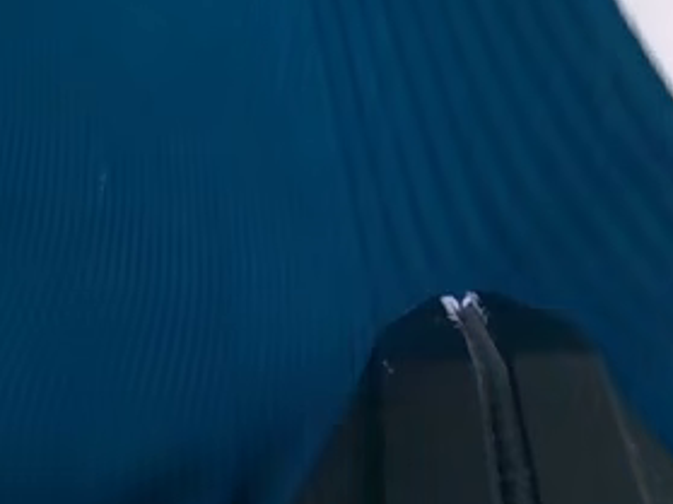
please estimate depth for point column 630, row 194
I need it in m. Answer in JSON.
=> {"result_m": 0.100}
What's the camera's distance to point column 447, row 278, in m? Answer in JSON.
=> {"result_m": 0.100}
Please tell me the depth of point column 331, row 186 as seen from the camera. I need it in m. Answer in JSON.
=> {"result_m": 0.108}
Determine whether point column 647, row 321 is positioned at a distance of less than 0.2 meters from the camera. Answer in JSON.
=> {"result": true}
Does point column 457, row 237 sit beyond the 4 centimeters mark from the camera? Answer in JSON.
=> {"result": true}
